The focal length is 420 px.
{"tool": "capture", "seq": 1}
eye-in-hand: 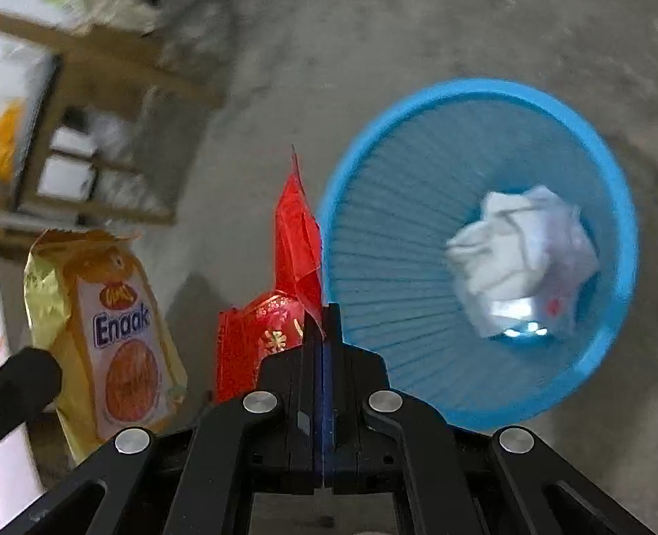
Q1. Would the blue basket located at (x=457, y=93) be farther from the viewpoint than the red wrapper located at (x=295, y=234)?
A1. yes

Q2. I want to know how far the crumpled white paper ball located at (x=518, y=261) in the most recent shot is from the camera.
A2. 35 centimeters

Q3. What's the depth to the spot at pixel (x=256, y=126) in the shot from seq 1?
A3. 77 centimeters

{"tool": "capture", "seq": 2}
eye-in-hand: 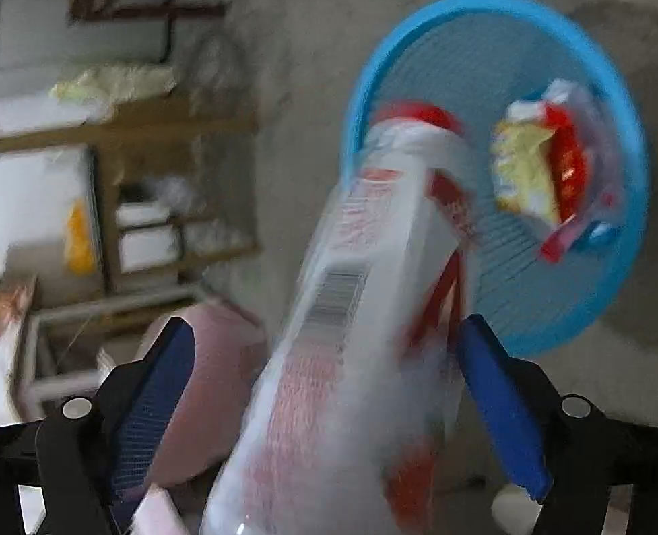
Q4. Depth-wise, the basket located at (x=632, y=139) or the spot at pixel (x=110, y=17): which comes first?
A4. the basket located at (x=632, y=139)

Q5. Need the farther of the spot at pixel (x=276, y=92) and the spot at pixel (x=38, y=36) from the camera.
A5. the spot at pixel (x=38, y=36)

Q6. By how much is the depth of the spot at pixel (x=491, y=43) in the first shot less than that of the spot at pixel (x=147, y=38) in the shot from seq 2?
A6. 84 centimeters

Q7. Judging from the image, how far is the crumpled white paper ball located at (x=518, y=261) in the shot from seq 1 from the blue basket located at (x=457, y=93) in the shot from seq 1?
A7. 16 centimeters

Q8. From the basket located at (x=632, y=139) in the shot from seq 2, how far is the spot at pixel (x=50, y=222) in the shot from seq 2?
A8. 224 centimeters

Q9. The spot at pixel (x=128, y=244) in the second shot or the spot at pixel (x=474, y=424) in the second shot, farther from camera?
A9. the spot at pixel (x=128, y=244) in the second shot

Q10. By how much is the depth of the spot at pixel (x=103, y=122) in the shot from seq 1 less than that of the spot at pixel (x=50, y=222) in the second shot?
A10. 61 centimeters

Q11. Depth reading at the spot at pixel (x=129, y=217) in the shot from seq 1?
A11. 86 centimeters

